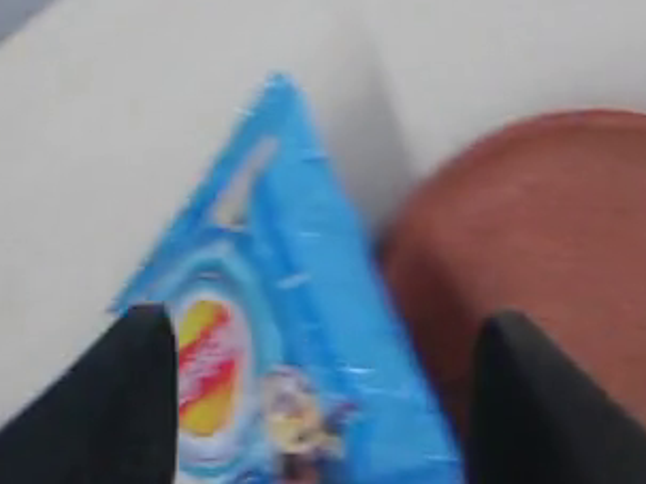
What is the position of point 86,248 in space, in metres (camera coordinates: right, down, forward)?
(-0.096, 0.002, 0.426)

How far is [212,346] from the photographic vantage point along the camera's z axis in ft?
1.043

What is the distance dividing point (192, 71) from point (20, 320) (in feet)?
0.448

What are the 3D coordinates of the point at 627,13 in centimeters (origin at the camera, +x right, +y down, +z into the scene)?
(8.3, -6.2, 28.5)

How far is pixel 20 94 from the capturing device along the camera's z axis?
0.468 metres

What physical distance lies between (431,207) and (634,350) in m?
0.072

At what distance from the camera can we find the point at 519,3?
30.7 centimetres

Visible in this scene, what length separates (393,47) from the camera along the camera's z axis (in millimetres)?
336

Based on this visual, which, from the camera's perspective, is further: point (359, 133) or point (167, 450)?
point (359, 133)

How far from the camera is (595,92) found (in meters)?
0.290

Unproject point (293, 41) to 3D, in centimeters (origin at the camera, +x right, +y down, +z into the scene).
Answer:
(-1.0, -7.0, 36.5)

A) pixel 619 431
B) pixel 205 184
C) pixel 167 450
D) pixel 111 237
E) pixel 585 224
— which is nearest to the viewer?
pixel 619 431

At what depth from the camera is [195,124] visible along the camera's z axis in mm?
392

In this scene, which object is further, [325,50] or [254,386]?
[325,50]

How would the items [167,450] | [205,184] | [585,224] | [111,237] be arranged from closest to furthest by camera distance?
[167,450] < [585,224] < [205,184] < [111,237]

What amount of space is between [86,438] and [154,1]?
13.74 inches

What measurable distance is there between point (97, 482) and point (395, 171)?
0.255 m

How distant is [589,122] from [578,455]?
0.678 ft

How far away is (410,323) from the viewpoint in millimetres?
320

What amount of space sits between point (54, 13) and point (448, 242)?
0.235 meters

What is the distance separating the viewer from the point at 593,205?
0.285 metres

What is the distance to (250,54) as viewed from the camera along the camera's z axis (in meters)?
0.378

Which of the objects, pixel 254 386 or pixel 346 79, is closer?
pixel 254 386
